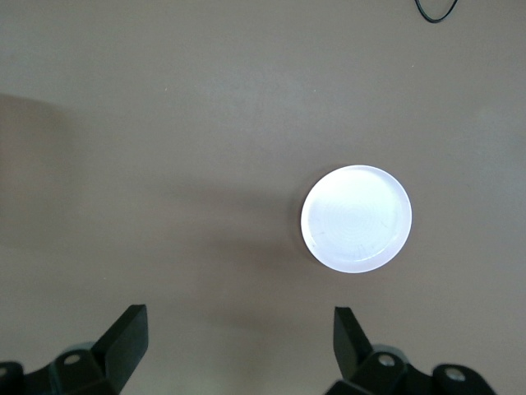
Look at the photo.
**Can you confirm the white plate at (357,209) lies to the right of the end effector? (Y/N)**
Y

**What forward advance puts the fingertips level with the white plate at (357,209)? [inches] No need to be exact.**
About 15 inches, forward only.

